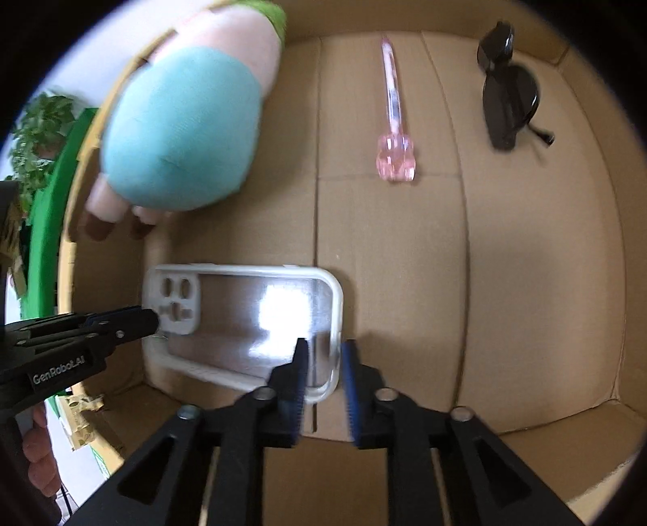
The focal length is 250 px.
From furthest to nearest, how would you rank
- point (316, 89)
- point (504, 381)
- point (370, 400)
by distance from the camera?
point (316, 89) → point (504, 381) → point (370, 400)

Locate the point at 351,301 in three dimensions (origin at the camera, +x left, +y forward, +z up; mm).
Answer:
(-14, 127, -14)

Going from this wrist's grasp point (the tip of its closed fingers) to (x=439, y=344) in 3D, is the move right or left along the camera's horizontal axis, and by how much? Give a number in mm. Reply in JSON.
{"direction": "right", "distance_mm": 58}

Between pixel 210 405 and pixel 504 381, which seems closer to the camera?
pixel 504 381

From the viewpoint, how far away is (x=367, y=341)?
0.124 metres

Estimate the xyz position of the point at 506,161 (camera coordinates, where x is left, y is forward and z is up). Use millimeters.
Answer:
(-108, 105, 66)

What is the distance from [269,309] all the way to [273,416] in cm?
7.7

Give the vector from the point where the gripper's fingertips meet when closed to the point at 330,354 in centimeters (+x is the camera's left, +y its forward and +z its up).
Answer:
(-0.3, -0.2, -0.6)

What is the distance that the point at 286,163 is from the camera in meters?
0.140

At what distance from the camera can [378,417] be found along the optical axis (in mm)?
70

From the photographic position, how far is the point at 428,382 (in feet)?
0.376

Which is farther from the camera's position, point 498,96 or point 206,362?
point 206,362

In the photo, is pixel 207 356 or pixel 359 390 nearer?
pixel 359 390

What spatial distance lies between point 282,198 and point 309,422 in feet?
0.449

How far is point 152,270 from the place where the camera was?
0.159 meters

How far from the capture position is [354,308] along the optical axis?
0.127 metres

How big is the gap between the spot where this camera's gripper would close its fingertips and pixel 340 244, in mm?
53

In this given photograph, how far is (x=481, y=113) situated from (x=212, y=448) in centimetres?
21.9

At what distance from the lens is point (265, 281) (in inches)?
5.64

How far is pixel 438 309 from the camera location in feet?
0.377

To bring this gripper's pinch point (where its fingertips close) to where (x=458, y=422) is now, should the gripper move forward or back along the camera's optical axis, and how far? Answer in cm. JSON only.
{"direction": "back", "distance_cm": 7.0}

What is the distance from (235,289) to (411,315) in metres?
0.104

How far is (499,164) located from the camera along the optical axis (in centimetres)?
10.7

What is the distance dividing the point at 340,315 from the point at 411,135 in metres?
0.110

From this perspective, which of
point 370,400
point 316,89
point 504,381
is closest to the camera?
point 370,400

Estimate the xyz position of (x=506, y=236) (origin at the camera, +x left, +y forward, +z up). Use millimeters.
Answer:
(-98, 106, 20)
